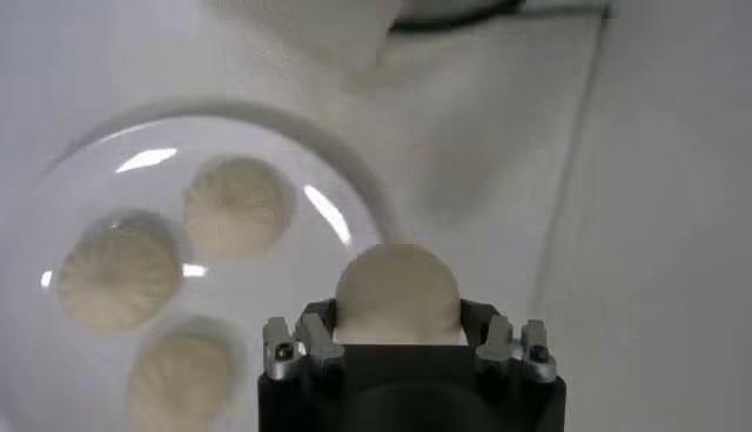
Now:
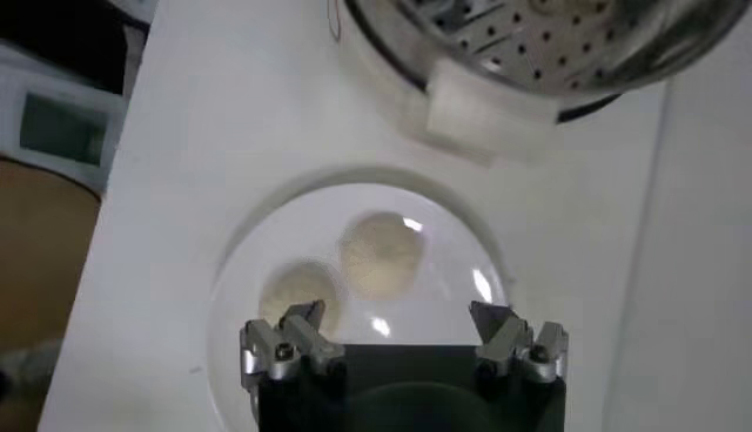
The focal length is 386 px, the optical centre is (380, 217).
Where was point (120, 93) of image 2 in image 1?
out of view
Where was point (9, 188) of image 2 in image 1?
out of view
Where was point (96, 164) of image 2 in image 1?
out of view
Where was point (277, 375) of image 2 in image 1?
on the gripper
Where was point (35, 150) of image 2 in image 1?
out of view
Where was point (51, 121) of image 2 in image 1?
out of view
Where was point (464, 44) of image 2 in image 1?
out of view
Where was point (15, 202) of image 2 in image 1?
out of view
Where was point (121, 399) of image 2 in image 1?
out of view
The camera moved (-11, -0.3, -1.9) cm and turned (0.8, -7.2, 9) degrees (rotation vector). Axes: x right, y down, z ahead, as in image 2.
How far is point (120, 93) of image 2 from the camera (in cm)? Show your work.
In image 1: out of view, so can't triangulate
Depth by eye ~ 82.0 cm
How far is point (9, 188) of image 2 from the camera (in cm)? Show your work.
In image 1: out of view, so can't triangulate
Depth by eye ~ 77.8 cm
